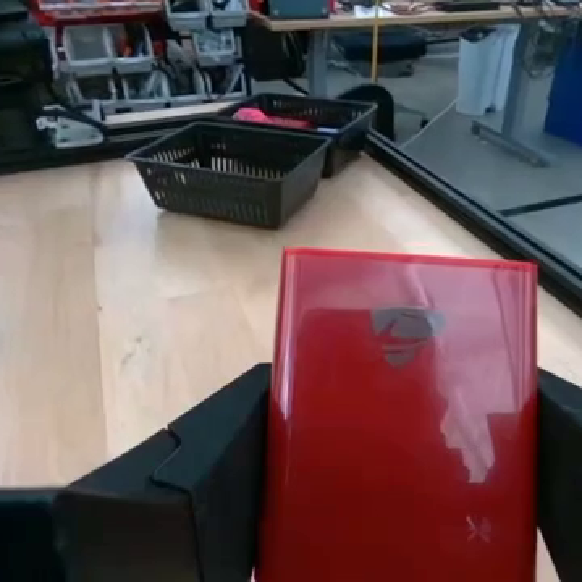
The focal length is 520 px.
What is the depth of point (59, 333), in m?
0.337
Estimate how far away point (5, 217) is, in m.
0.477
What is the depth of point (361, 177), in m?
0.551
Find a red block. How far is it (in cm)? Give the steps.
Position in the image: (403, 413)
Endpoints: (270, 415), (535, 415)
Apparent size = 535 − 270 = 265 px
Real size ≈ 4.3 cm
Distance from the camera = focal length × real size ÷ apparent size = 520 × 4.3 ÷ 265 = 8.4 cm
